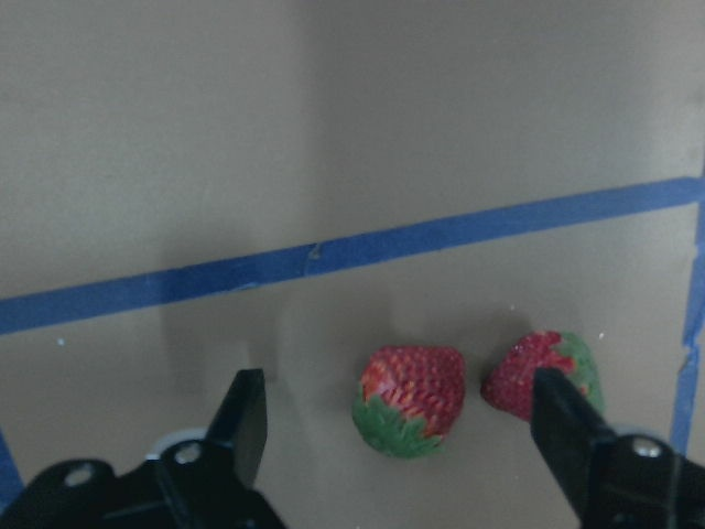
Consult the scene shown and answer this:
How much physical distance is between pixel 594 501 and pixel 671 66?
0.442 feet

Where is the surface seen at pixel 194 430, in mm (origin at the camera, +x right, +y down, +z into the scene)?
(-50, 51, 155)

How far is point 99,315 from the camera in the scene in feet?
0.460

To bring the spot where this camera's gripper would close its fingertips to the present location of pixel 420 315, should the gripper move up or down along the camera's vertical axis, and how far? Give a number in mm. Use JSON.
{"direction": "up", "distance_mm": 22}

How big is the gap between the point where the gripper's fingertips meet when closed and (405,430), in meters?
0.021

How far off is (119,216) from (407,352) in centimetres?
8.7

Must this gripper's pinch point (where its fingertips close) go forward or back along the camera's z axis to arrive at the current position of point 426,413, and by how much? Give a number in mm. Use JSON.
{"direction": "back", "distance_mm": 19}

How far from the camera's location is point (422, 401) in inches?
5.54

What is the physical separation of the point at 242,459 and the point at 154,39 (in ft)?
0.334

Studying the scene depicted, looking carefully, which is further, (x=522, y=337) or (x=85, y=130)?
(x=522, y=337)

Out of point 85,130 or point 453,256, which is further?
point 453,256

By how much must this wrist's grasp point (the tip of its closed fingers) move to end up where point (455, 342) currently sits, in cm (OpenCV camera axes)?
(2.0, -1.2, 1.1)

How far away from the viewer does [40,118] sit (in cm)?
12.2

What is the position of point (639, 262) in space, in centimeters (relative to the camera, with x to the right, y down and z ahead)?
(9.6, 0.0, 17.8)

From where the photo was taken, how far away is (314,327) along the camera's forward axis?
0.514ft

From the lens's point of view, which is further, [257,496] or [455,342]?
[455,342]

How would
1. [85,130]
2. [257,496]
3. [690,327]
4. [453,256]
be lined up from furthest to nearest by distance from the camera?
[690,327], [453,256], [85,130], [257,496]

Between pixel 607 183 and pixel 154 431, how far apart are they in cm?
16.1

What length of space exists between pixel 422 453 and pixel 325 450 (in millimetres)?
41

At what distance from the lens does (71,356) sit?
0.142 meters

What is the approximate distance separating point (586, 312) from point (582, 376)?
34 mm

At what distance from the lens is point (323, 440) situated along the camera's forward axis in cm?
17.0

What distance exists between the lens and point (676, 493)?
91mm

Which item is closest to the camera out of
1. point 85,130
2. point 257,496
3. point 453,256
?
point 257,496

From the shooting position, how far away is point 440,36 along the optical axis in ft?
0.453

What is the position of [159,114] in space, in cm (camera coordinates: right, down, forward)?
(-5.0, -3.7, 12.8)

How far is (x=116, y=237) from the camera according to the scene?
5.31 inches
